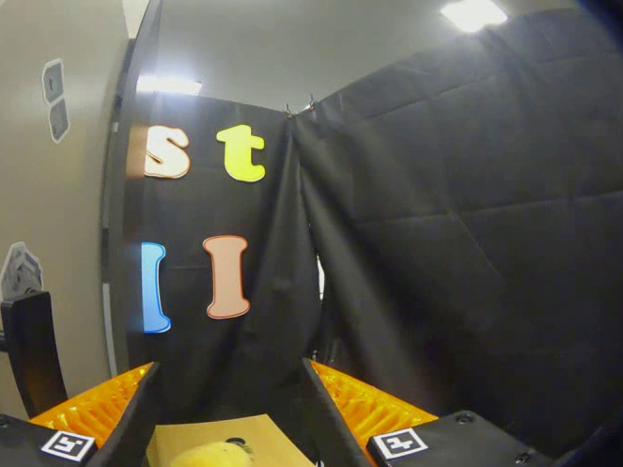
<question>Calculate the distance from the spot at [337, 103] to the spot at [275, 295].
A. 116 inches
B. 62 inches
C. 18 inches
D. 33 inches</question>
<answer>D. 33 inches</answer>
<question>I'm trying to figure out if the spot at [275, 295] or the spot at [462, 322] is closer to the camera. Which?
A. the spot at [275, 295]
B. the spot at [462, 322]</question>
<answer>B. the spot at [462, 322]</answer>
<question>Is the spot at [337, 103] more remote from the camera than the spot at [283, 137]?
A. No
B. Yes</question>
<answer>A. No</answer>
<question>Quick one: depth of the spot at [363, 256]?
A. 36 inches
B. 18 inches</question>
<answer>A. 36 inches</answer>
<question>Distance of the spot at [340, 23] from the lens?
A. 32 inches
B. 56 inches
C. 18 inches</question>
<answer>B. 56 inches</answer>
<question>From the viewpoint of this shot, is the spot at [429, 398] under 60 inches away?
A. No
B. Yes</question>
<answer>B. Yes</answer>
